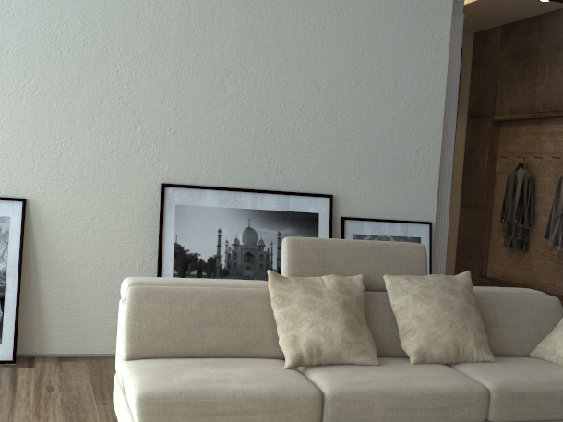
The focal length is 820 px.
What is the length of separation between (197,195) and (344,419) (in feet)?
7.73

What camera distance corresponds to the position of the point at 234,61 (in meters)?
5.45

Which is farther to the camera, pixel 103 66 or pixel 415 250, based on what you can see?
pixel 103 66

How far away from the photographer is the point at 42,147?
5159 millimetres

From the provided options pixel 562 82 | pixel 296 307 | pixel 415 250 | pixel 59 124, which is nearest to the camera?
pixel 296 307

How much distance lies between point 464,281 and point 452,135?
241 centimetres

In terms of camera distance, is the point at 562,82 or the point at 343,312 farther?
the point at 562,82

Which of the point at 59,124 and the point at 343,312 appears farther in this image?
the point at 59,124

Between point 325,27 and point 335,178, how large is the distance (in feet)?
3.42

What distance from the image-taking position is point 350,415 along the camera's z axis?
3439mm

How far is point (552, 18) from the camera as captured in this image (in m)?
7.68

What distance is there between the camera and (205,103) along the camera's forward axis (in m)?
5.42

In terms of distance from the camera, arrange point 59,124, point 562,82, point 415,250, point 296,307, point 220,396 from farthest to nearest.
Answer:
point 562,82, point 59,124, point 415,250, point 296,307, point 220,396

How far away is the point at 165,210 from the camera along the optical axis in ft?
17.5

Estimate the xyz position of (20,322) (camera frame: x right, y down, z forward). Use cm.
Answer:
(-161, 69, 519)

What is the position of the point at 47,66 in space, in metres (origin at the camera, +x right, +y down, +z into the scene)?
(-1.44, -0.89, 5.13)

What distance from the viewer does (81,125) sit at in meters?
5.21

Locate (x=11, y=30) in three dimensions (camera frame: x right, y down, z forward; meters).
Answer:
(-1.63, -1.10, 5.07)

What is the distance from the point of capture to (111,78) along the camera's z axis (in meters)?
5.24

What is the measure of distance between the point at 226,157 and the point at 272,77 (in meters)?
0.63

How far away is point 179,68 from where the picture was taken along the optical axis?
536 centimetres

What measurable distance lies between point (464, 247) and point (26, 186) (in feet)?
17.6

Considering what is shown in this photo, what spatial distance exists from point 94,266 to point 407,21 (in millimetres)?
2728
